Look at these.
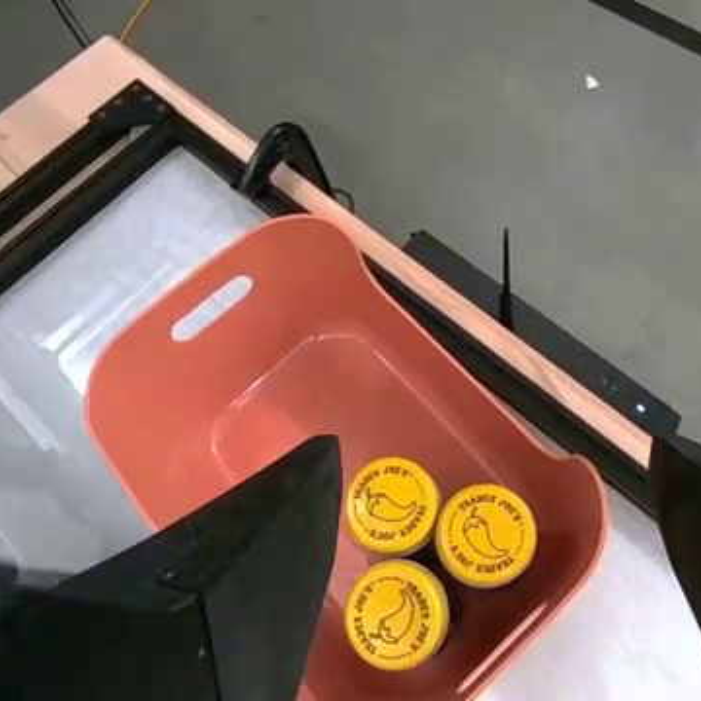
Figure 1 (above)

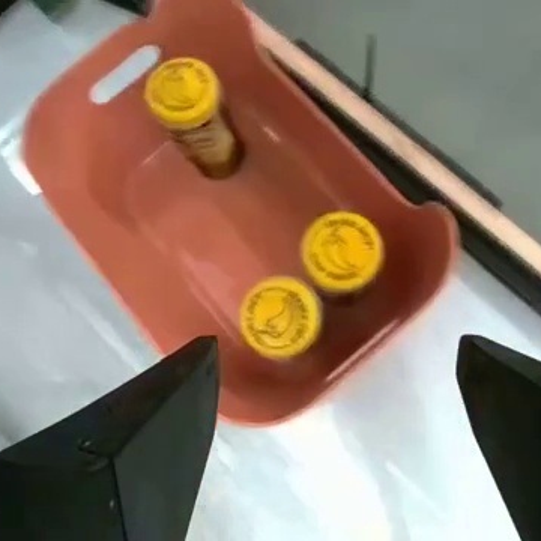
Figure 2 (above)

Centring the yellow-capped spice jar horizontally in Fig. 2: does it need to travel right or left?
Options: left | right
right
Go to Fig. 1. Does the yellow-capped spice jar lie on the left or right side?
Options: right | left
right
